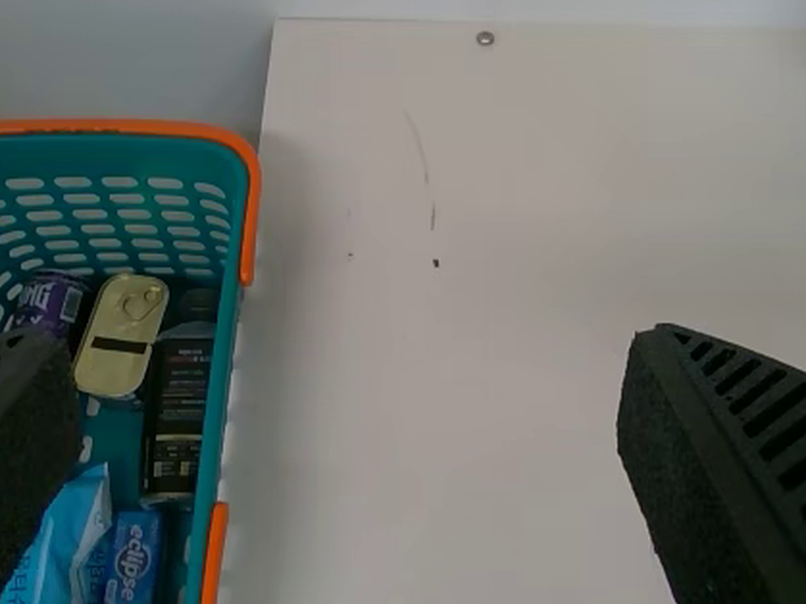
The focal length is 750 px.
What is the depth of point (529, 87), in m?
0.579
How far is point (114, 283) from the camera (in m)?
0.600
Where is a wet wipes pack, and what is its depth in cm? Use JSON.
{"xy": [37, 601], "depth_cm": 48.6}
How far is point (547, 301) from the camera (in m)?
0.494
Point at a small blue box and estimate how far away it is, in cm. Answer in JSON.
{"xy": [133, 568], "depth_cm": 52.1}
